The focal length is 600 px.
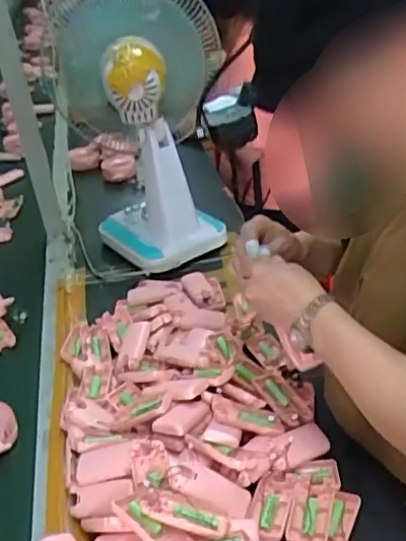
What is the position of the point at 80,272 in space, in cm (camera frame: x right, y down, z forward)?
(-25.3, 0.5, 125.5)

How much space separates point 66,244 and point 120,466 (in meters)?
0.783

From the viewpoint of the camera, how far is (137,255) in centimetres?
125.8

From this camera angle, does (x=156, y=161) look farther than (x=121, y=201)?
No

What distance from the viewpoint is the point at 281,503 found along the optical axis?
68.4cm

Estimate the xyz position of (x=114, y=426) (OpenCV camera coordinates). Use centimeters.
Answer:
(-12.0, 21.1, 80.0)

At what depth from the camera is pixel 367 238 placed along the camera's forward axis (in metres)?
0.748

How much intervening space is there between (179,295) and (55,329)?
236mm

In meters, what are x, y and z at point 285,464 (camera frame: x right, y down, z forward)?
(0.102, 0.239, 0.725)

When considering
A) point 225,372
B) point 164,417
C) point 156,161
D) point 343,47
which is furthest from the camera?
point 156,161

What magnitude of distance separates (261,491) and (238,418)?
9.9 centimetres

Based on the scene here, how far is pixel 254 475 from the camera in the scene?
699 mm

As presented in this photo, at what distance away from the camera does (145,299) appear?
113.1cm

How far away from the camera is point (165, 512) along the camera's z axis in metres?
0.635

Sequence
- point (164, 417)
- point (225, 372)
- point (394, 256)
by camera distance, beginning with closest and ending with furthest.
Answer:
point (394, 256), point (164, 417), point (225, 372)

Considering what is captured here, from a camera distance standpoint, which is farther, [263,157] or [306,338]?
[263,157]

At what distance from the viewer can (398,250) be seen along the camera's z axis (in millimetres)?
672

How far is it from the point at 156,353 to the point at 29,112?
77.6 cm

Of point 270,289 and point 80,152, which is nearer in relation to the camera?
point 270,289

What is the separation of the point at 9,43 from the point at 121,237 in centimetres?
42.2

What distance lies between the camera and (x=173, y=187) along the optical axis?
1.204 metres

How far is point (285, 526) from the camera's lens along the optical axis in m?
0.654

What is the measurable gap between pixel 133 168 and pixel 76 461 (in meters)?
1.082
